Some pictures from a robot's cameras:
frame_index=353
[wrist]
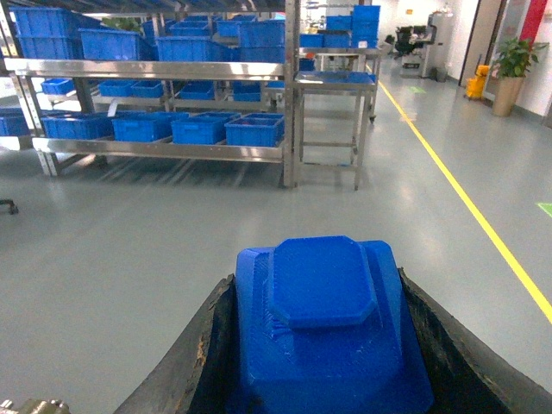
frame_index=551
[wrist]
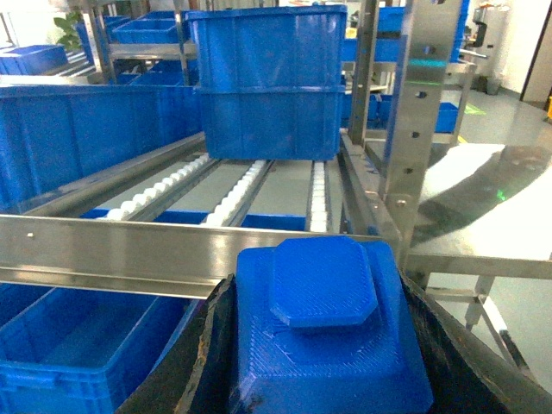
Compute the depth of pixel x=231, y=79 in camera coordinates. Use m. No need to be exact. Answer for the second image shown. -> 0.8 metres
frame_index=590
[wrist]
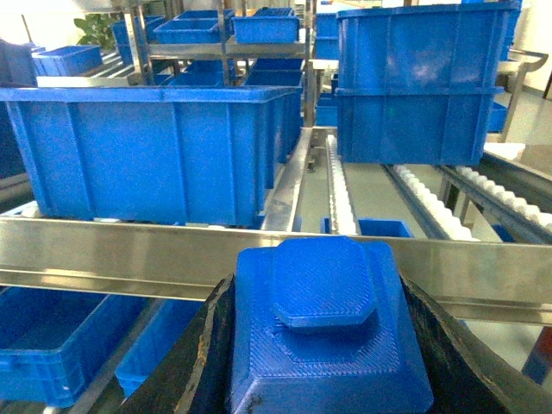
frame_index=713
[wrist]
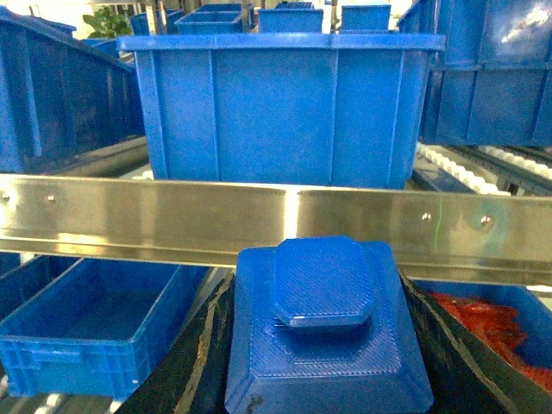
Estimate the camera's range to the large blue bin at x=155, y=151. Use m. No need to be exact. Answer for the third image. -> 0.4 metres
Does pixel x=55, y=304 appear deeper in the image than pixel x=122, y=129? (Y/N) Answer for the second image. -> Y
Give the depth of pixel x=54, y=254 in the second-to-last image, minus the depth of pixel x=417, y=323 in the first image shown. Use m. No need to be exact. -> 0.3 metres
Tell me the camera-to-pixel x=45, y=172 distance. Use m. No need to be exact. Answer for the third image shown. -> 0.5 metres
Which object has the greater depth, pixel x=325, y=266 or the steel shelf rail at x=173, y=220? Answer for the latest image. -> the steel shelf rail at x=173, y=220
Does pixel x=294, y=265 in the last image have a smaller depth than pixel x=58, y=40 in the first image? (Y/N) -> Y
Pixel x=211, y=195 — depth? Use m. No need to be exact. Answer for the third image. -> 0.4 metres
